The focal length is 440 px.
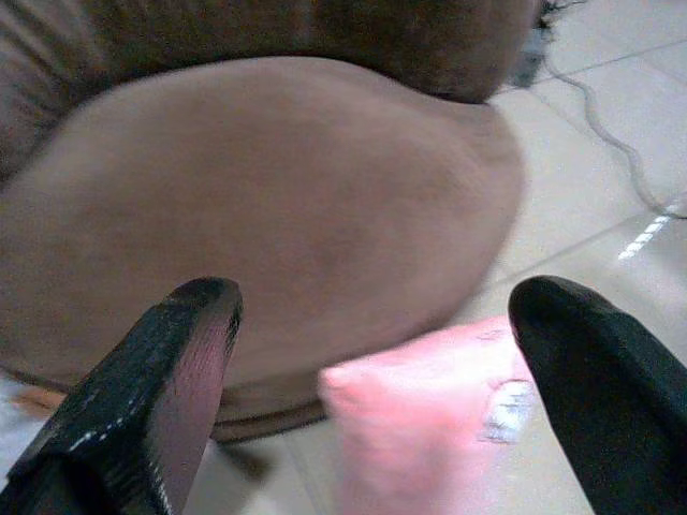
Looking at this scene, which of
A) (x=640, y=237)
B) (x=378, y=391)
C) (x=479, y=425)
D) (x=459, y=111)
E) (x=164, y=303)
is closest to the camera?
(x=164, y=303)

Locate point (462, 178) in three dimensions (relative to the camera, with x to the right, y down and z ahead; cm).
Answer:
(15.0, -10.3, 56.5)

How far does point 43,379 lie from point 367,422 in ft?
1.037

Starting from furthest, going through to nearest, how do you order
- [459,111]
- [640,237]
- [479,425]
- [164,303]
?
[640,237] → [459,111] → [479,425] → [164,303]

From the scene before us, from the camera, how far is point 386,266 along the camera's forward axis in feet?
1.571

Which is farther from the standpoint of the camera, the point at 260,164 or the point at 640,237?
the point at 640,237

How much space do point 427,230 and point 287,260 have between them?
169 millimetres

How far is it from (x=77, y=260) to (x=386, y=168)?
354 mm

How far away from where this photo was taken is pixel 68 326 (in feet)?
1.350

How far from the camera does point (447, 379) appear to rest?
45.7cm

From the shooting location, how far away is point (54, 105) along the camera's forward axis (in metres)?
0.571

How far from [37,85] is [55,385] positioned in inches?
14.72

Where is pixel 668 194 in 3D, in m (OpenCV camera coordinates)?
(0.861, -0.170, 1.157)

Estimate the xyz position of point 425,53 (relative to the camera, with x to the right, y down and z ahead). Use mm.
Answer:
(118, -307, 649)

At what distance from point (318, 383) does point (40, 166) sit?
0.421 m

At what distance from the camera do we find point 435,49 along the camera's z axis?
638mm

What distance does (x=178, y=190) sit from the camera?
1.577 ft

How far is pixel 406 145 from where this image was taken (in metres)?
0.574

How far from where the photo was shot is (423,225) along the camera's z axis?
509mm

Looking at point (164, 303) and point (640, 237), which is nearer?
point (164, 303)

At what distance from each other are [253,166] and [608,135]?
3.948ft

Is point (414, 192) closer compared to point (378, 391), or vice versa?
point (378, 391)

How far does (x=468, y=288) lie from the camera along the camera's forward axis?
0.540m
